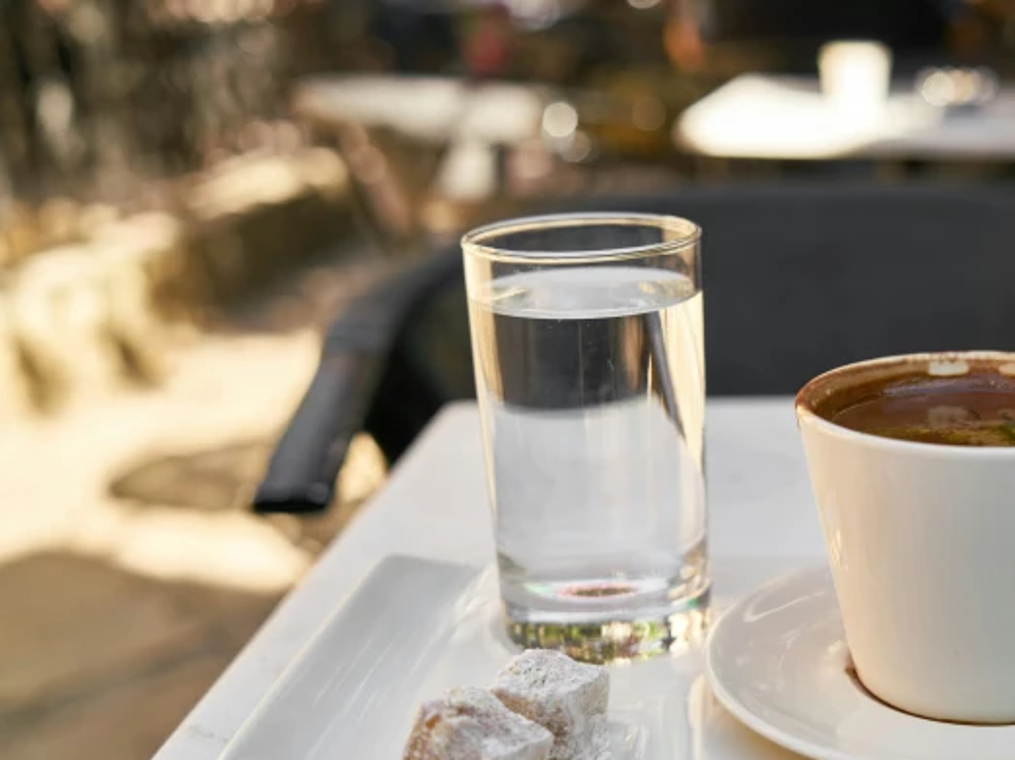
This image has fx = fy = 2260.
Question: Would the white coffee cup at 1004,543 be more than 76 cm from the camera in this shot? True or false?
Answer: false

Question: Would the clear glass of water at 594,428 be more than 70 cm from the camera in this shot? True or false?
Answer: false

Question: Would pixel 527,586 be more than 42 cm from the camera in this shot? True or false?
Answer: true

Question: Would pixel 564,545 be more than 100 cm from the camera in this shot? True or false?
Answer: false

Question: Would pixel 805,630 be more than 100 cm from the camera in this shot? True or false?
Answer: false

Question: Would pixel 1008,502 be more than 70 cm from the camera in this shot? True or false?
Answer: false

